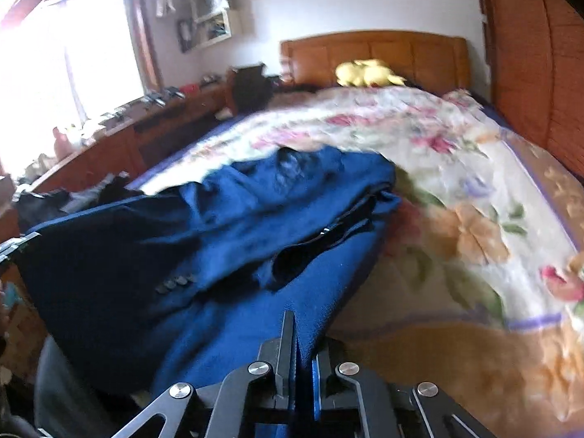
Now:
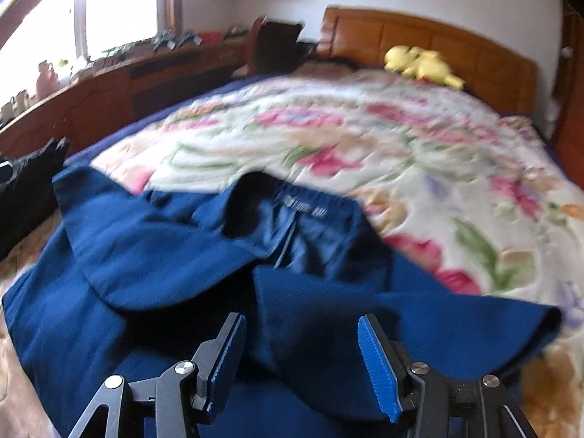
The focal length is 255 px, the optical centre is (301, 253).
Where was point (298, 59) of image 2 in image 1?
[268, 94]
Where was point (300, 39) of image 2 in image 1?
[266, 76]
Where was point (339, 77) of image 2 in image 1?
[304, 101]
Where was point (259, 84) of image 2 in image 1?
[243, 122]
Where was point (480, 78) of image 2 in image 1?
[419, 68]
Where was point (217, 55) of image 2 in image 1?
[201, 104]
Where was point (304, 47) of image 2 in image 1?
[271, 82]
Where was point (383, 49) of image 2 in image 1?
[333, 67]
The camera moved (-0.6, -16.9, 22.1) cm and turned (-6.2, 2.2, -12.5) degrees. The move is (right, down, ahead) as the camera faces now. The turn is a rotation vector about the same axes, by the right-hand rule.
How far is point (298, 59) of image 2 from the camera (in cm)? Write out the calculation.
In image 1: (268, 94)
Lens distortion: too large to triangulate
Estimated depth ≈ 106.1 cm
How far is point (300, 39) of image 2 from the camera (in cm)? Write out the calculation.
In image 1: (266, 76)
Lens distortion: too large to triangulate
Estimated depth ≈ 115.6 cm
